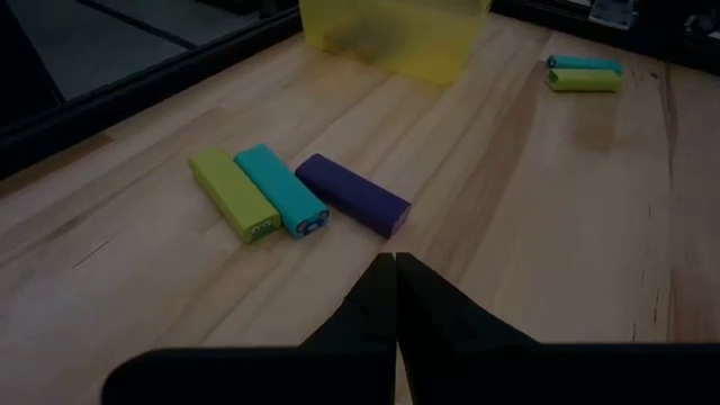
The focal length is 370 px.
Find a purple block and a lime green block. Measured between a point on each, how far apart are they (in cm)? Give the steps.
Purple block: pixel (351, 192), depth ≈ 22.9 cm
Lime green block: pixel (251, 214), depth ≈ 21.0 cm
Gap in the image plane ≈ 5.9 cm
Depth gap = 22.9 - 21.0 = 1.9 cm
Distance = √(gap in the image plane² + depth gap²) = √(5.9² + 1.9²) = 6.2 cm
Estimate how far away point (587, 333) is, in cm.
19.3
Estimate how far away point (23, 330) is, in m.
0.17
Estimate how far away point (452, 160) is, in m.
0.28
